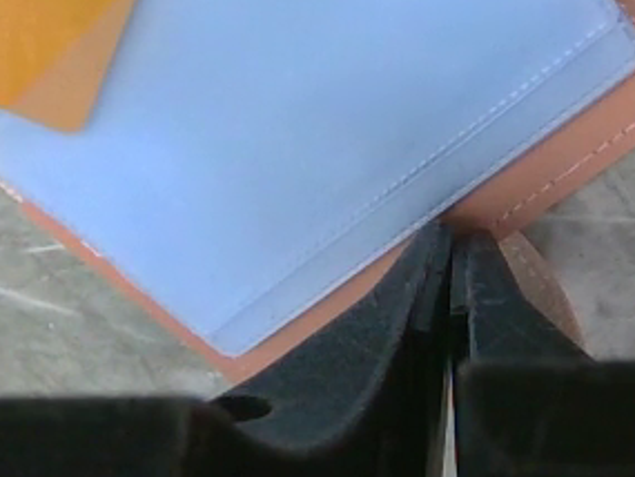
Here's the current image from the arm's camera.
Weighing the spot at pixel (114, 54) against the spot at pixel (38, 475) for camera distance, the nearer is the spot at pixel (38, 475).
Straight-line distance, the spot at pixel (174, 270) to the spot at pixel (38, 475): 12.7 centimetres.
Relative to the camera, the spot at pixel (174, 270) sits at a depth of 16.2 centimetres.
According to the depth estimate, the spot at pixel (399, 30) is 13.1 centimetres from the camera.
